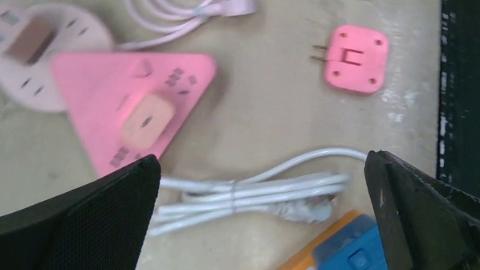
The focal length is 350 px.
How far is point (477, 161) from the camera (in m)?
0.334
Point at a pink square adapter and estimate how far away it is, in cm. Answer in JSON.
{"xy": [355, 58], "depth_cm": 33.8}
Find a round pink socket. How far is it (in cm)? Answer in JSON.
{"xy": [25, 81], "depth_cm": 30.6}
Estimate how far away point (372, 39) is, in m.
0.341
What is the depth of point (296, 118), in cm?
34.3
